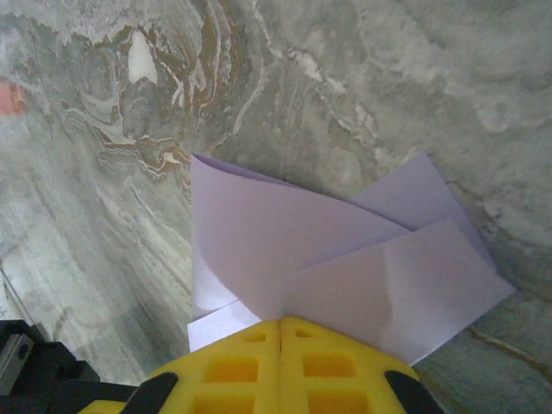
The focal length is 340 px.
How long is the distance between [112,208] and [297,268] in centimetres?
12.1

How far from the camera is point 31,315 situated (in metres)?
0.444

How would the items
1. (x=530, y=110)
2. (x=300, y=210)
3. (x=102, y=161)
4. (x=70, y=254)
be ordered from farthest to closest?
(x=70, y=254), (x=102, y=161), (x=300, y=210), (x=530, y=110)

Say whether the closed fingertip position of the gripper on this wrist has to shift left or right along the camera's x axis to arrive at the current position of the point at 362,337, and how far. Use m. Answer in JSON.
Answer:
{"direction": "right", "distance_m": 0.018}

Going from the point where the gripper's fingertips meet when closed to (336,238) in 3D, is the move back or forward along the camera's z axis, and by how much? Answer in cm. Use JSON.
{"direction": "back", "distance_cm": 1.7}

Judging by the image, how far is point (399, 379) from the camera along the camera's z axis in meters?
0.060

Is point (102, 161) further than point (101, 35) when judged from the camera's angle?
Yes

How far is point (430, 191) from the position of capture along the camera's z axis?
0.200 ft

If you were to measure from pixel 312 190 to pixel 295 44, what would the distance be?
0.108ft

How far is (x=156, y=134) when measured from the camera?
12.4 centimetres

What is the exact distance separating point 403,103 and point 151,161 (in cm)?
10.0

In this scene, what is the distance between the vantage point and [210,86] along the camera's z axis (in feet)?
0.320

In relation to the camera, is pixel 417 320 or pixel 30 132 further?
pixel 30 132

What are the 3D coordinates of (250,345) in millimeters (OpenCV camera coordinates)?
(-6, 31, 75)

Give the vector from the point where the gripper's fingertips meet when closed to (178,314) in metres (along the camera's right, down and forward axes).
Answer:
(-0.043, 0.010, 0.048)

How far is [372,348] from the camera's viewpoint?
7.4cm

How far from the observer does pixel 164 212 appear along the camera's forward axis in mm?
132

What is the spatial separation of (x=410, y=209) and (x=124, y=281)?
160 millimetres

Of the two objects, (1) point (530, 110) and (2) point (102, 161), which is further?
(2) point (102, 161)

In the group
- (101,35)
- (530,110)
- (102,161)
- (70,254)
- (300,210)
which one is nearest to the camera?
(530,110)

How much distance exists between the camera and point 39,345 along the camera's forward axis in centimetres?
15.3

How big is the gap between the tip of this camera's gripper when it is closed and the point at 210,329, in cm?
3.5

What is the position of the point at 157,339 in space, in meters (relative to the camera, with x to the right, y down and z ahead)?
(-0.058, 0.064, 0.162)

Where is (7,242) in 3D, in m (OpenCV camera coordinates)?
(-0.377, 0.049, 0.465)

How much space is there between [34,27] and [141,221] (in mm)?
145

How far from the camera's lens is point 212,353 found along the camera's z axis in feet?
0.235

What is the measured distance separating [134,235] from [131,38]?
8.3cm
